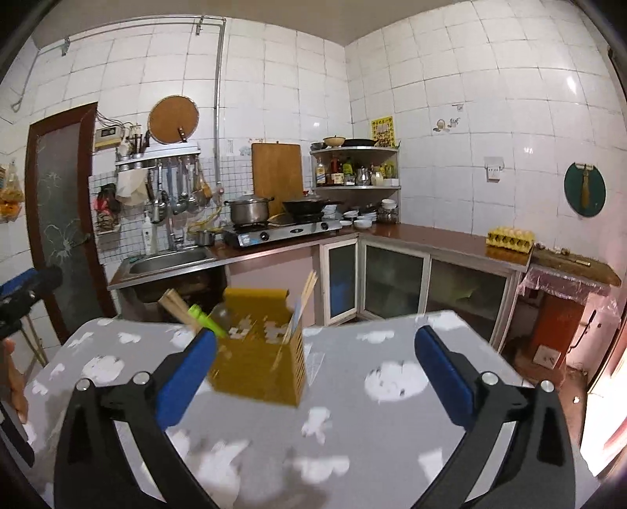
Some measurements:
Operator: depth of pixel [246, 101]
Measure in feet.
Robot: 5.0 ft
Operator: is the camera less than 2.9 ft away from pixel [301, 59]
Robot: no
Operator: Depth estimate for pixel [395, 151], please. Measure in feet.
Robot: 6.0 ft
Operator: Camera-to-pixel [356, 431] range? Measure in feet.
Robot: 0.9 ft
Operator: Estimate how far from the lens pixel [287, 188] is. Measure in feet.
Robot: 6.1 ft
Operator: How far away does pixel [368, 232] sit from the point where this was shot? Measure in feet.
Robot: 5.3 ft
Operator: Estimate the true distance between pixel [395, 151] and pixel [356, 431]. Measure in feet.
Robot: 6.7 ft
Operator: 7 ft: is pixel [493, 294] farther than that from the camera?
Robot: no
